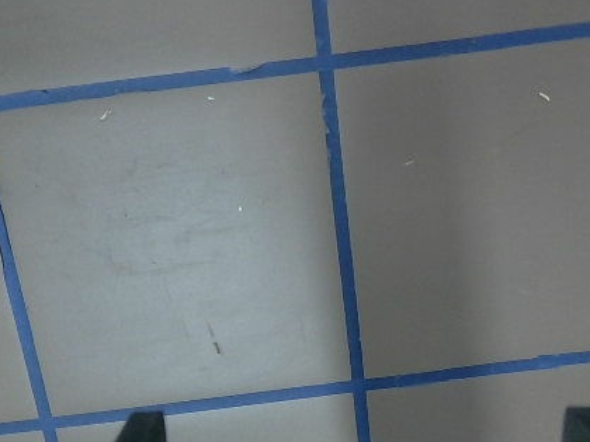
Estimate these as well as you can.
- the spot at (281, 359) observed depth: 493 millimeters
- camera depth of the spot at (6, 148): 464 millimeters
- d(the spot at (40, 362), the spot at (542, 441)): 396 millimeters
